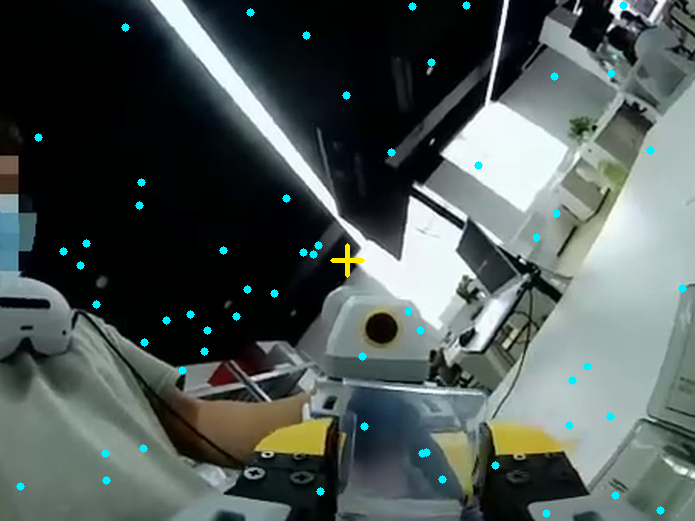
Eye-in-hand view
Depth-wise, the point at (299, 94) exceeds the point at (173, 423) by 1.93 m.
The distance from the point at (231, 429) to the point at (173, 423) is 0.08 m.
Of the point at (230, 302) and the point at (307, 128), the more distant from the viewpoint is the point at (230, 302).
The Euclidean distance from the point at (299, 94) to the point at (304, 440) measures 2.57 m.
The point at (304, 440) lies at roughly 0.08 m from the camera.
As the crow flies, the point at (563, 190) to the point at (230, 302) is 4.32 m.
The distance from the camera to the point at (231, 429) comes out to 0.32 m.
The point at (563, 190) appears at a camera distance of 3.59 m.
